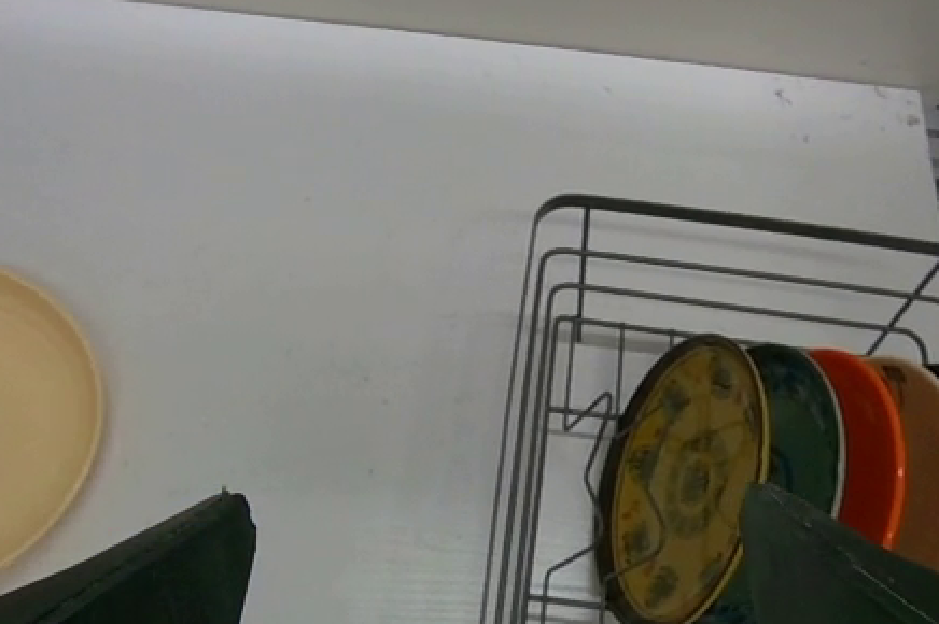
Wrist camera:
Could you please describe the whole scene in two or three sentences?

A metal wire dish rack stands on a white surface, with several colourful plates or dishes standing upright in it. Another round plate lies flat at the left edge of the view. The two dark jaws of a gripper reach in from the bottom corners.

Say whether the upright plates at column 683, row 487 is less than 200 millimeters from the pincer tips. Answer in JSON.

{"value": false}

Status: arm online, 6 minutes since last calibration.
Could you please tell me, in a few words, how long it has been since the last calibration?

6 minutes

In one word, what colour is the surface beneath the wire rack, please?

White

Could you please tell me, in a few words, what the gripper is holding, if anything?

Nothing; its jaws are open.

